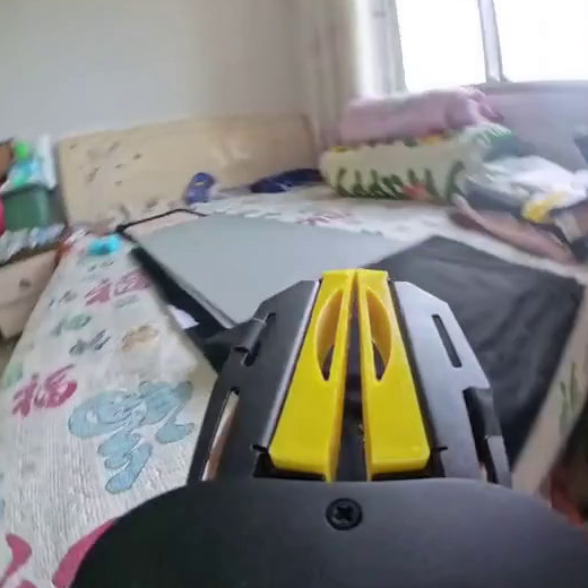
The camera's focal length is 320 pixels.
Question: Compute the depth of pixel (174, 310) in camera coordinates. Use feet. Use a full sentence.
Answer: Pixel (174, 310) appears at a camera distance of 2.5 feet.

Question: How far into the scene is pixel (385, 212), counting from the camera (feet)? Use a full sentence.
Answer: The distance between the lens and pixel (385, 212) is 4.9 feet.

Question: what's the real distance pixel (133, 253) to pixel (174, 310)
Use feet. Use a full sentence.
Answer: Pixel (174, 310) lies at a distance from pixel (133, 253) of about 2.6 feet.

Question: i need the depth for pixel (466, 7)
Use feet. Use a full sentence.
Answer: In this image, the depth of pixel (466, 7) is roughly 5.3 feet.

Question: camera to pixel (133, 253) distance pls
Use feet. Use a full sentence.
Answer: The depth of pixel (133, 253) is 4.5 feet.

Question: Estimate the real-world distance between pixel (133, 39) and pixel (459, 192). Use feet. Use a full sentence.
Answer: The segment joining pixel (133, 39) and pixel (459, 192) has a length of 10.0 feet.

Question: Pixel (385, 212) is how far from pixel (415, 114) (feet)? Use a full sentence.
Answer: The distance of pixel (415, 114) from pixel (385, 212) is about 2.3 feet.

Question: Determine the additional camera distance of pixel (415, 114) over pixel (459, 192). Use feet. Use a full sentence.
Answer: Pixel (415, 114) sits deeper in the scene than pixel (459, 192), by 0.7 feet.

